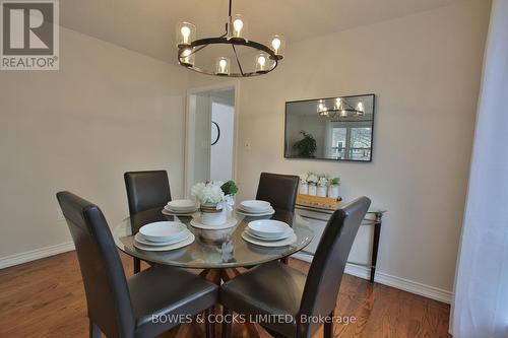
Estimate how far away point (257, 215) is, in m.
1.94
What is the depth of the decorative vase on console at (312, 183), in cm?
255.1
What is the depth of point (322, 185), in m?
2.52
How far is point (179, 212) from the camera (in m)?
1.92
